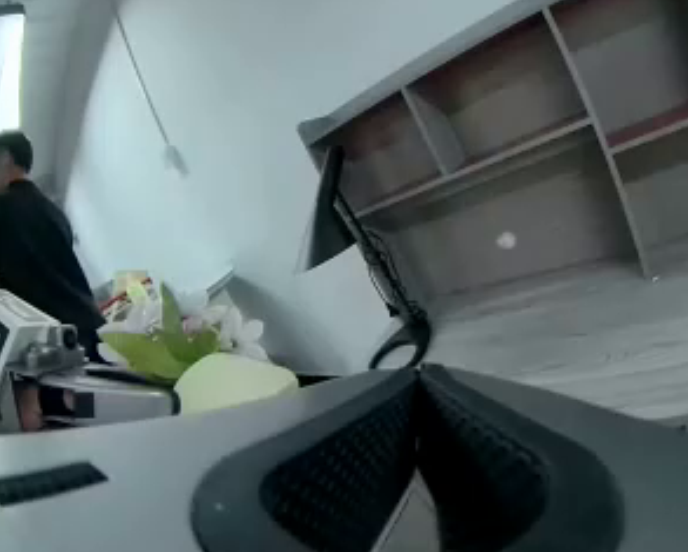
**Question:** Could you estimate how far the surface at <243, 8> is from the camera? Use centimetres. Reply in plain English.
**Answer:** Maybe 96.5 centimetres.

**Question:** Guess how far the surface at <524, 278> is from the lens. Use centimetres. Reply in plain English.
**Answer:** The surface at <524, 278> sits about 82.3 centimetres away.

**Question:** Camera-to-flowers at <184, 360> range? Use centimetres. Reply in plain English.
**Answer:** Depth: 31.6 centimetres.

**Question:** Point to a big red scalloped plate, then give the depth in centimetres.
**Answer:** I can't see the big red scalloped plate here.

